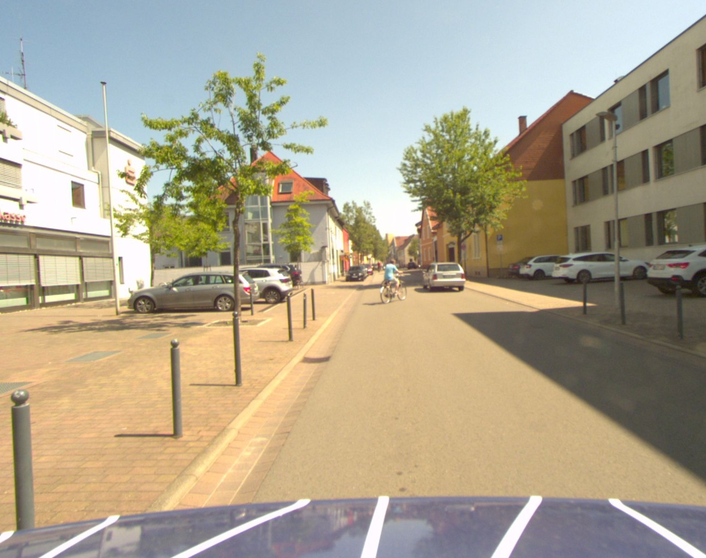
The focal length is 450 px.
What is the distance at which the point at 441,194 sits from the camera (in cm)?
2786

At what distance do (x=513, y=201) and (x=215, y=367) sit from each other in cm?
2881

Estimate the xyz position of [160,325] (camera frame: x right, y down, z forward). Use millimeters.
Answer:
(-5762, 1402, 14198)

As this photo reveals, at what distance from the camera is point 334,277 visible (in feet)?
141

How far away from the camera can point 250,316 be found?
15.9 meters

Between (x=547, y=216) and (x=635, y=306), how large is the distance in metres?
21.1

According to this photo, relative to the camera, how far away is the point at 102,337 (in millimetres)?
12158

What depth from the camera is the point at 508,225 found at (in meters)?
32.1

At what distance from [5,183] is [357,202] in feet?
99.3

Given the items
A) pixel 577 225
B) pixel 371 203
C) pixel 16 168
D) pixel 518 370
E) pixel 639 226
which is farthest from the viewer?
pixel 371 203

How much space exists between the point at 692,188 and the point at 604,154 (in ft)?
26.5

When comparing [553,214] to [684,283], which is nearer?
[684,283]

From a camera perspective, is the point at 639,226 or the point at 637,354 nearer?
the point at 637,354

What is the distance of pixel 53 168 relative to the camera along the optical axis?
2221 cm

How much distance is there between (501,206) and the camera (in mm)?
27915

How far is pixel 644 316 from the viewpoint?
34.6 ft

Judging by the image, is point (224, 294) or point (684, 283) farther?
point (224, 294)

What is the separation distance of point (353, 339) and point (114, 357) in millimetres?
4906

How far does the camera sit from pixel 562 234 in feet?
104

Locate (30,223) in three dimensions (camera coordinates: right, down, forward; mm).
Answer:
(-13356, -2346, 19904)

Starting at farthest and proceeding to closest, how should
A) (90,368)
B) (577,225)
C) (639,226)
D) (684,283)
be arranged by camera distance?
(577,225) > (639,226) > (684,283) > (90,368)

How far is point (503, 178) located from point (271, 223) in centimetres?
2021

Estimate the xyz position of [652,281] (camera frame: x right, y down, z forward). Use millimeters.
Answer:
(9414, 89, 13409)
